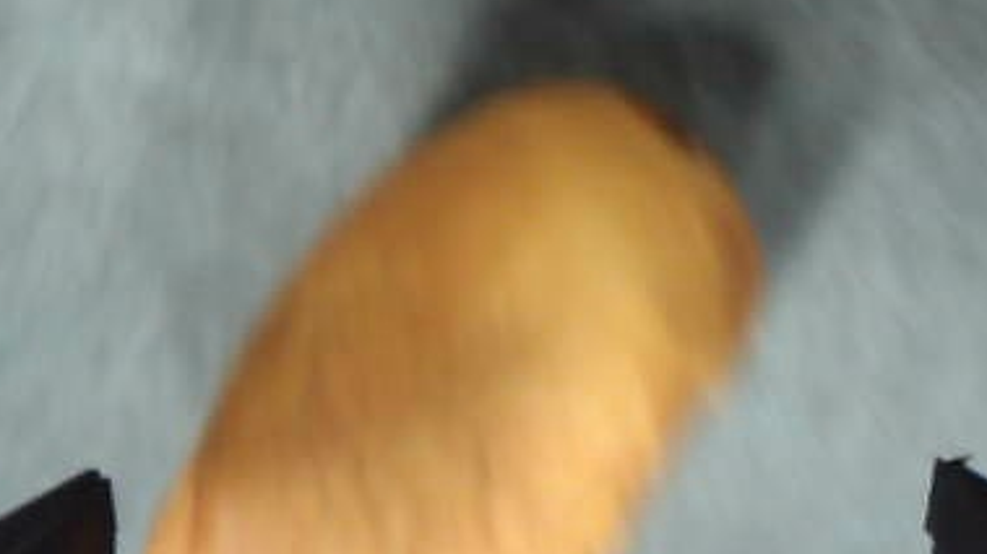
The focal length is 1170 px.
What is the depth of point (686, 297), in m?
0.123
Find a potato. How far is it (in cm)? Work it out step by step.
Position in the image: (462, 414)
Opposite edges: (266, 315), (626, 529)
Size in pixels = √((626 - 266)² + (529 - 315)²) = 419 px
Physical size ≈ 4.7 cm
Distance = focal length × physical size / size in pixels = 1170 × 4.7 / 419 = 13.1 cm
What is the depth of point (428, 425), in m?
0.123
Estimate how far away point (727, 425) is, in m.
0.169
